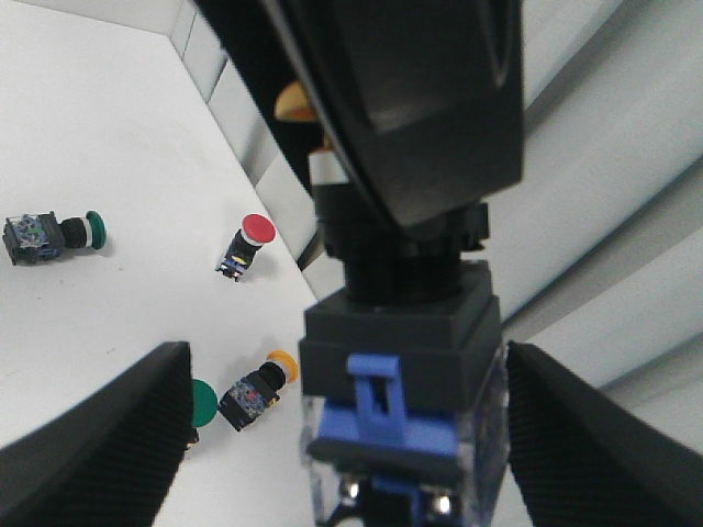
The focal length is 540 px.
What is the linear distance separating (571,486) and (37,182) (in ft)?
1.93

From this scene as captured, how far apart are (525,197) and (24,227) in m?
0.43

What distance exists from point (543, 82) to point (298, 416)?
39.0cm

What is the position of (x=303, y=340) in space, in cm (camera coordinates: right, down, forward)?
(-0.8, 1.5, 9.3)

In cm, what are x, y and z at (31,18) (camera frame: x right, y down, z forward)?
(-40.6, -29.8, 69.8)

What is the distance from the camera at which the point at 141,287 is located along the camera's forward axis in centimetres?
54.3

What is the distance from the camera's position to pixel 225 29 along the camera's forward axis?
0.11m

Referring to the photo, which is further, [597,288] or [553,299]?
[553,299]

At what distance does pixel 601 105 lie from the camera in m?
0.42

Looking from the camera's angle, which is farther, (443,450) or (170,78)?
(170,78)

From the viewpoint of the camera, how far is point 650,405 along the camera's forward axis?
1.360 ft

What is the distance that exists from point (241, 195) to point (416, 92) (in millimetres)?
667

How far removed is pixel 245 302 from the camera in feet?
2.00

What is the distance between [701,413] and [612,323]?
0.08 metres

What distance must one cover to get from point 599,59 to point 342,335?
433mm

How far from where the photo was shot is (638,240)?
1.380 ft

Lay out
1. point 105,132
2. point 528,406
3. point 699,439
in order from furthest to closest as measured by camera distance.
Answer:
point 105,132
point 699,439
point 528,406

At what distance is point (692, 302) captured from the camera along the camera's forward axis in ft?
1.25

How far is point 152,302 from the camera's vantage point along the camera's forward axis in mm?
539

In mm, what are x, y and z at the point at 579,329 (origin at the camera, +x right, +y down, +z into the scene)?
(183, 63, 431)

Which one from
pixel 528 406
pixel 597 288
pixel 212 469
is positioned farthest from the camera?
pixel 212 469

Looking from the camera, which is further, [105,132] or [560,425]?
[105,132]

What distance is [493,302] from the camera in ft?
0.34
